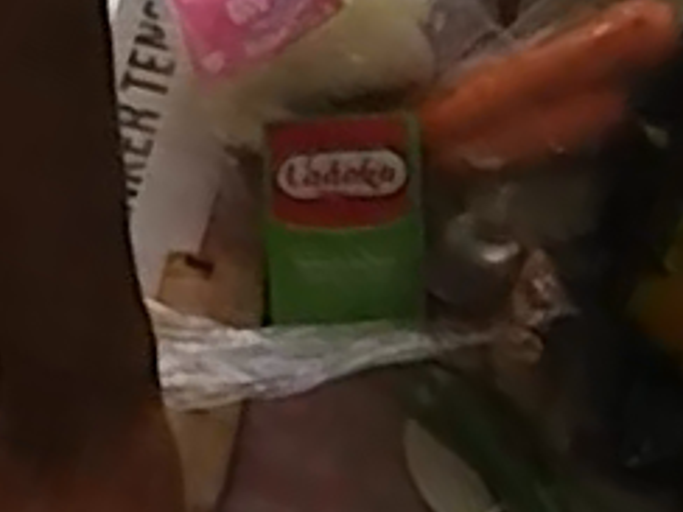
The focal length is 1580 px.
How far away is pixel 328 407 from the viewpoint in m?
0.661

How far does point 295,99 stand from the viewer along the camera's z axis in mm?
658

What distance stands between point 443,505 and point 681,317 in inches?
4.86

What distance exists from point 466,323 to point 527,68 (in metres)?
0.107

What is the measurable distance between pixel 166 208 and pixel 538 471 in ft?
0.637

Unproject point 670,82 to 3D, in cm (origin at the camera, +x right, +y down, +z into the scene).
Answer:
(13.2, -7.0, 64.5)

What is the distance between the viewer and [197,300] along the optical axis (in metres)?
0.661

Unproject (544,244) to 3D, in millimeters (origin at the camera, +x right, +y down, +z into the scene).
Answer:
(85, -5, 670)

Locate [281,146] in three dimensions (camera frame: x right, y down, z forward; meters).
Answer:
(-0.025, -0.045, 0.650)

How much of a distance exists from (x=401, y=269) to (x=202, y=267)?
84mm

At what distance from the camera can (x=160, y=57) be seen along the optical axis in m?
0.695

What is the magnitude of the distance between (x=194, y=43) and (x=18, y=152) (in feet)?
0.710

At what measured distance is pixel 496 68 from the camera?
25.73 inches

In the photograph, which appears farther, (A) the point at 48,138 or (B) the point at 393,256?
(B) the point at 393,256

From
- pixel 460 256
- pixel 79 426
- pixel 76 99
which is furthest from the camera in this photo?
pixel 460 256

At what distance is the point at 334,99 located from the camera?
0.661 metres

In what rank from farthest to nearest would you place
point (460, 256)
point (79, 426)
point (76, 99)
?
1. point (460, 256)
2. point (79, 426)
3. point (76, 99)

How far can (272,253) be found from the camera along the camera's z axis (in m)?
0.660

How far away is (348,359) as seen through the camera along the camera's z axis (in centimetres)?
64.3

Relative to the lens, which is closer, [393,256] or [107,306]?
[107,306]

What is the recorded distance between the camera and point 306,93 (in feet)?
2.151

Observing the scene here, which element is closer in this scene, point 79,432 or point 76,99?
point 76,99

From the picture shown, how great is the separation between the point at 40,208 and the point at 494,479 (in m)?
0.253
